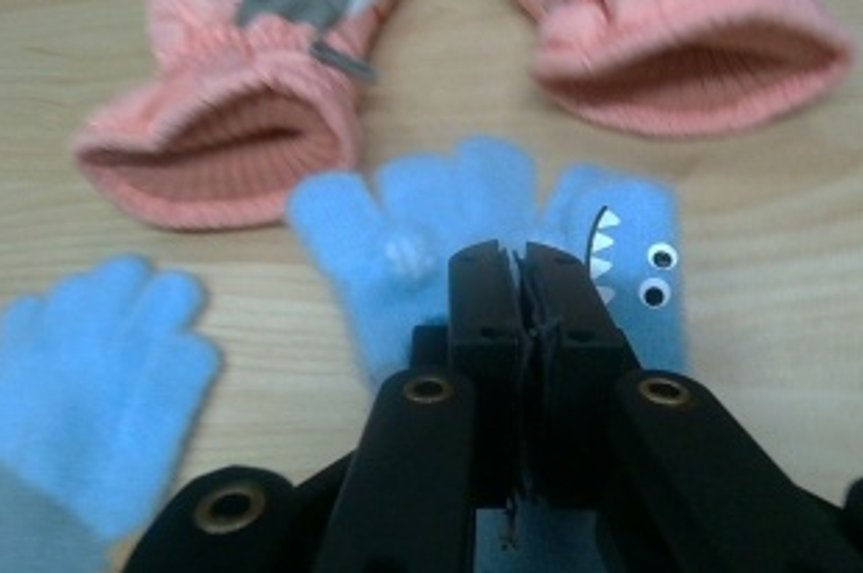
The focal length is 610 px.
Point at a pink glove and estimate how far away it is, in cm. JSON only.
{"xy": [644, 26], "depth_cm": 18.3}
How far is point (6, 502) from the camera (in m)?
0.165
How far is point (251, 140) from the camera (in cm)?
20.5
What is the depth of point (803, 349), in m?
0.167
